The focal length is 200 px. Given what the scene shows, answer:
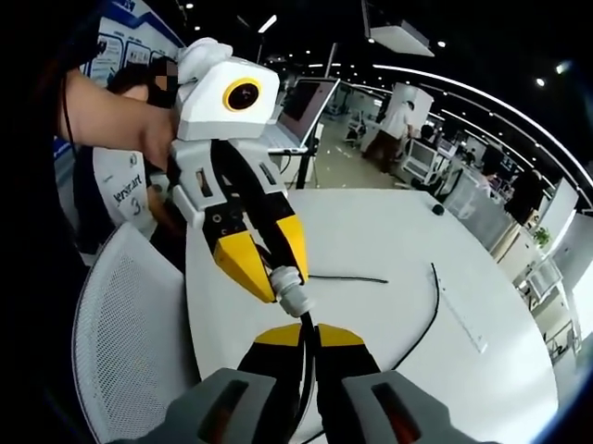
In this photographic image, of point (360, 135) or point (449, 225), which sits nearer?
point (449, 225)

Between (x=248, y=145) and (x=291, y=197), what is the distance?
46.2 cm

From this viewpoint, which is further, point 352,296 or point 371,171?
point 371,171

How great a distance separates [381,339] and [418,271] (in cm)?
25.3

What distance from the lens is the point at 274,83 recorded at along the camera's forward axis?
0.113 metres

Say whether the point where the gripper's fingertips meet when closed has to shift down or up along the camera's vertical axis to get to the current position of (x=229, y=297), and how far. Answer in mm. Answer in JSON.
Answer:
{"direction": "down", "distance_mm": 60}

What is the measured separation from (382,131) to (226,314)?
377.2 centimetres

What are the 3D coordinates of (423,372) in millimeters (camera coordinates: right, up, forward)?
(239, -282, 259)

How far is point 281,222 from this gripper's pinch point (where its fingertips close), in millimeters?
71

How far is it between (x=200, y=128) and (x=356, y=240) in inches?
18.60

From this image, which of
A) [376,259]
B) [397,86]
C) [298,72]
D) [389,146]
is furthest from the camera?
[298,72]

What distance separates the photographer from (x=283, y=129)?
0.662 m

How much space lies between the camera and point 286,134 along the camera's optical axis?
62.6 cm

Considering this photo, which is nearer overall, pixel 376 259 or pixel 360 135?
pixel 376 259

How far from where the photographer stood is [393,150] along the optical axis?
3.063 meters

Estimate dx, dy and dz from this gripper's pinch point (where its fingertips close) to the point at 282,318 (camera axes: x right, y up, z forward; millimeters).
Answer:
(-42, -92, 193)

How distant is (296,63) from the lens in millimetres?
4060

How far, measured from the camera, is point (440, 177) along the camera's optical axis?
233.1 centimetres

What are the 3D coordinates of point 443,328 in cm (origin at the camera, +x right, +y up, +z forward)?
(33.6, -23.7, 34.1)

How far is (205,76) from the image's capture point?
83 millimetres

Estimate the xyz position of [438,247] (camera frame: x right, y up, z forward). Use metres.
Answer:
(0.488, -0.060, 0.591)

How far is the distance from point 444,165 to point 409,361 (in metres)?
3.642

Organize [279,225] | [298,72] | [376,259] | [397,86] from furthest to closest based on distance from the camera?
[298,72] → [397,86] → [376,259] → [279,225]

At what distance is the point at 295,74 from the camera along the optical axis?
4230 mm

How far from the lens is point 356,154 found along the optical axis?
370.7 cm

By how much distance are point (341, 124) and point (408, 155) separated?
2.991 meters

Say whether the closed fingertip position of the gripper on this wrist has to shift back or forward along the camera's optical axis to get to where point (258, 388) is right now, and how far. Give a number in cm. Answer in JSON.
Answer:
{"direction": "back", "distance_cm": 7.8}
